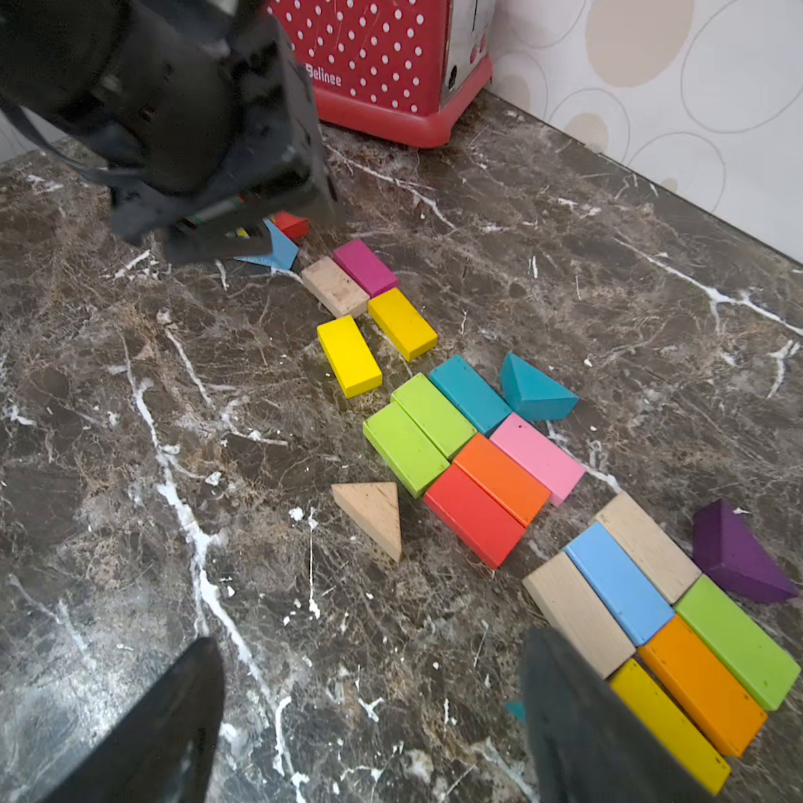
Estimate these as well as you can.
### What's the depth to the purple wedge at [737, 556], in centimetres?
26.1 cm or so.

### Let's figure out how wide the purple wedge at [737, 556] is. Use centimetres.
3.3 cm, roughly.

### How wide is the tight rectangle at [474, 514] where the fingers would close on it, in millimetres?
I'd estimate 32 mm.

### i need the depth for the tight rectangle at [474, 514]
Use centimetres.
Looks like 28.5 cm.

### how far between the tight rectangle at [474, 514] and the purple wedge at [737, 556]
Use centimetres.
Somewhere around 15.0 cm.

